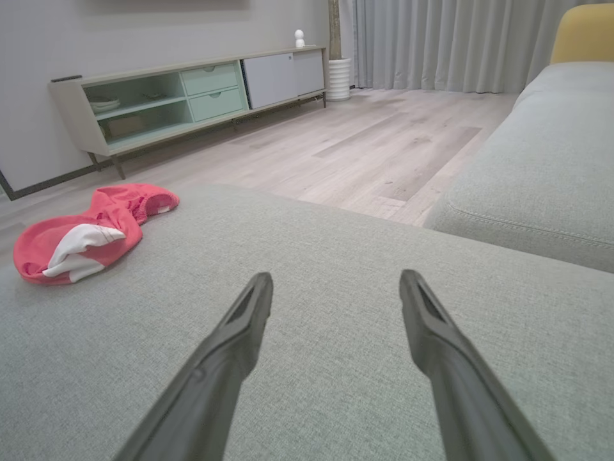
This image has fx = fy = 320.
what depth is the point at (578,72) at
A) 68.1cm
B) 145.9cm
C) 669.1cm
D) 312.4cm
B

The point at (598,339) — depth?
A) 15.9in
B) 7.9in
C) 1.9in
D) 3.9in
B

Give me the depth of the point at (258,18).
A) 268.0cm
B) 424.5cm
A

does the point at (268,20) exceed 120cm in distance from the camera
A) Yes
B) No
A

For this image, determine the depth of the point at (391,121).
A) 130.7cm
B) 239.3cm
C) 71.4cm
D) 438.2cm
B

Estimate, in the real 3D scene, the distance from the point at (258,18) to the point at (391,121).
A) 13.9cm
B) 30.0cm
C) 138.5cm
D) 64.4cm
C

